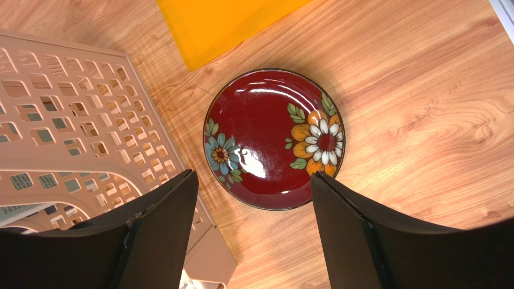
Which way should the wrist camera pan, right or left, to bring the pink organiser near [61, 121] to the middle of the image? left
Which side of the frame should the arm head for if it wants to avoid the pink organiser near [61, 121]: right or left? right
